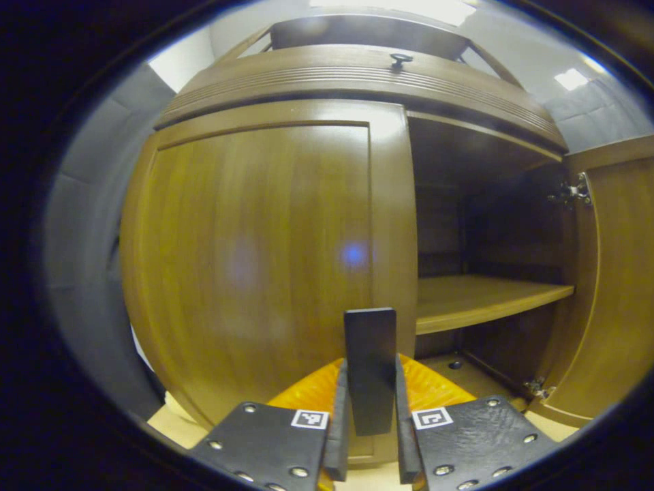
* **the surface at (360, 394) to the surface at (217, 228) straight line:** 166 mm
* **larger camera distance the surface at (307, 409) or the surface at (229, 196):** the surface at (229, 196)
* **estimated depth of the surface at (360, 394):** 109 mm
* **camera depth of the surface at (229, 217):** 153 mm
* **the surface at (336, 395) observed depth:** 86 mm
* **the surface at (217, 228) depth:** 153 mm
* **the surface at (270, 387) z-depth:** 152 mm
